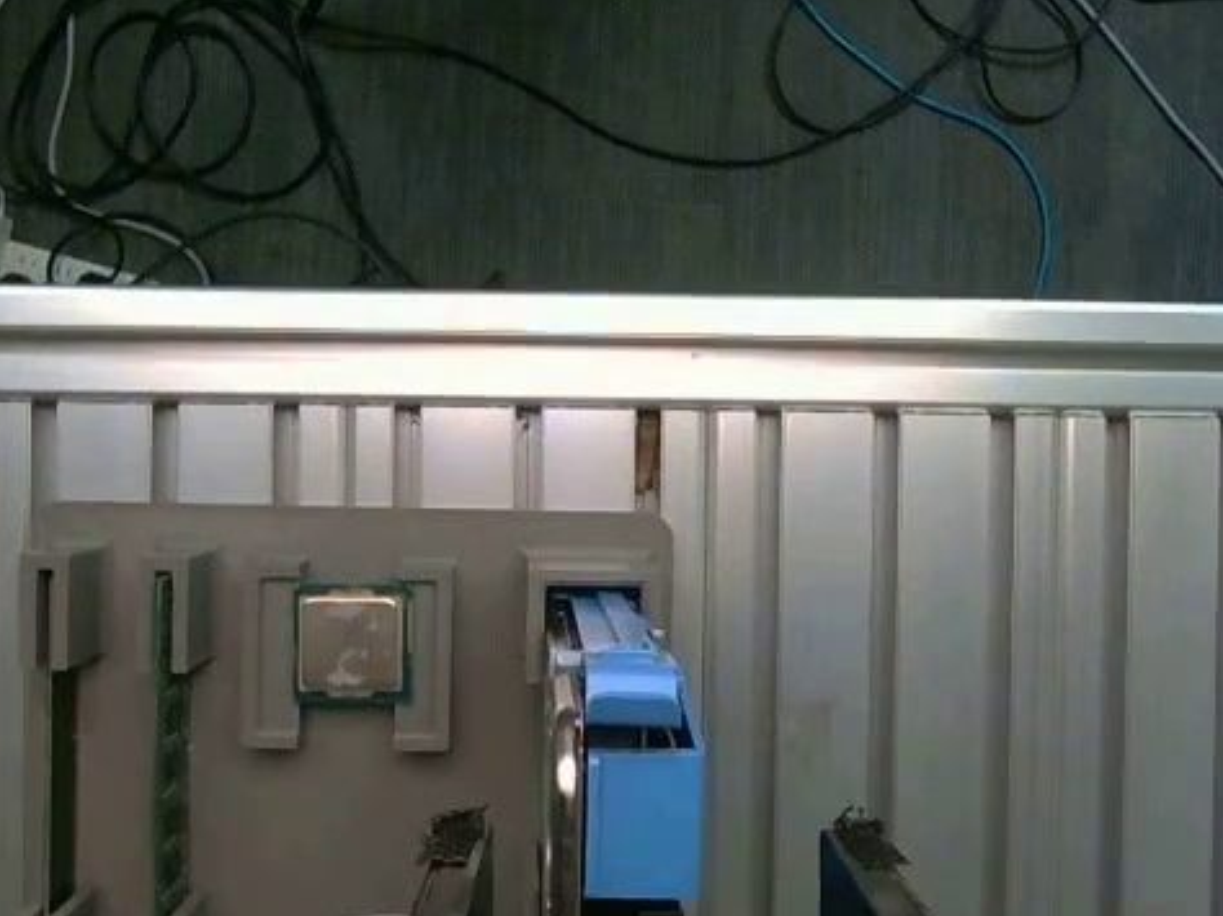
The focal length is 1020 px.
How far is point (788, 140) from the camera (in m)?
1.17
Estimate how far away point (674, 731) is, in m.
0.18
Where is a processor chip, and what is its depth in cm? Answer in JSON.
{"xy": [352, 628], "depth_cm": 31.4}
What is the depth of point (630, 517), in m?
0.33
